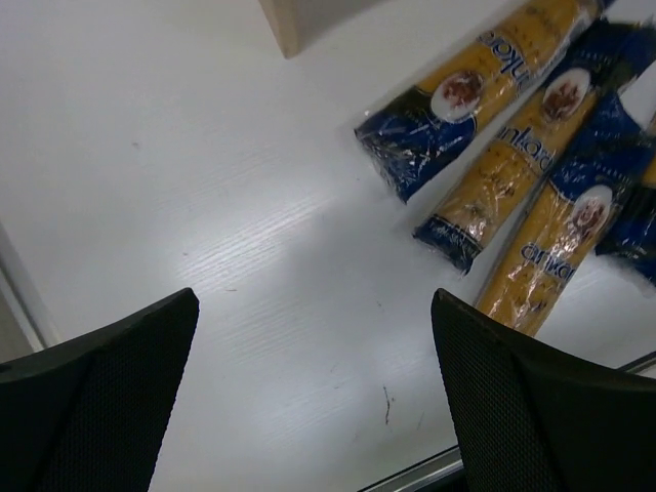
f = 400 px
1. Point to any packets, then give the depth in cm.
(523, 144), 36.2 centimetres
